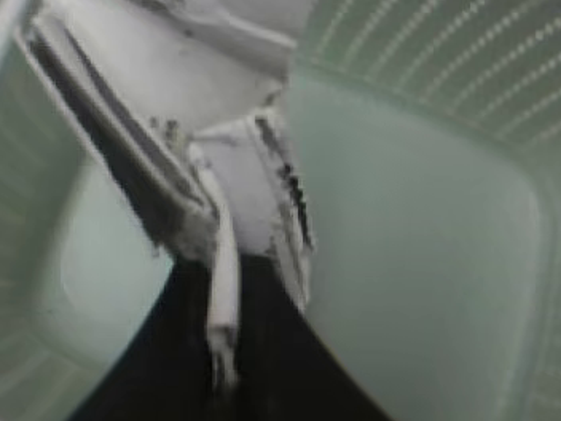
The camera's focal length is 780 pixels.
Operator: Find the depth of pixel [534, 305]. (Unit: cm) Leave out the unit.
Robot: 25.4
Operator: How much distance lies between pixel [549, 249] and pixel [50, 225], point to point? (Unit: cm) Leave out the unit.
Robot: 15.6
Operator: Please verify whether the lens is less than 5 cm from pixel [94, 412].
Robot: no
